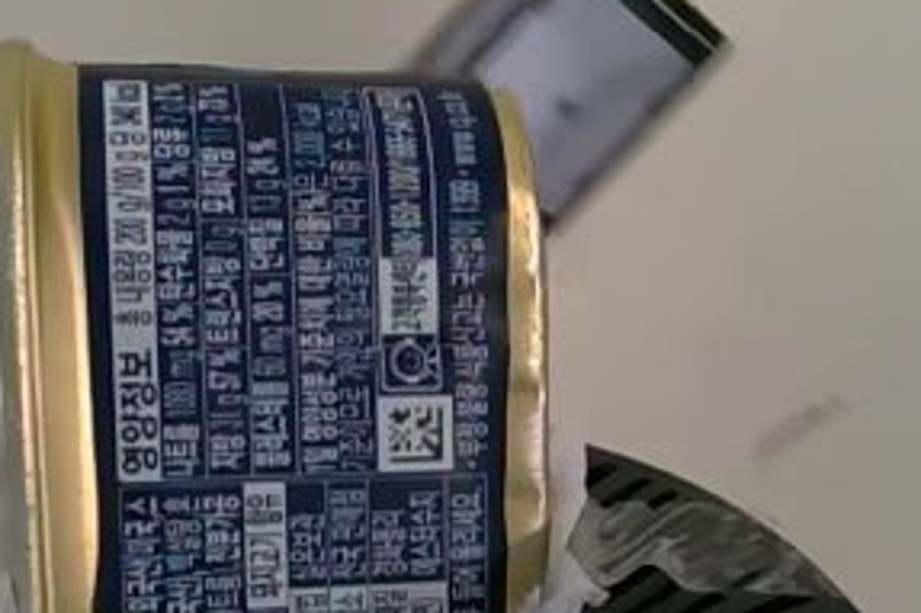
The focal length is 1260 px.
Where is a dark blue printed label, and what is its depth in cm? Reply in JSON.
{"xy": [296, 235], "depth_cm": 10.5}
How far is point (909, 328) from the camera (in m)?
0.277
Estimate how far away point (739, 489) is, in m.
0.280
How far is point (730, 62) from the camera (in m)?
0.278
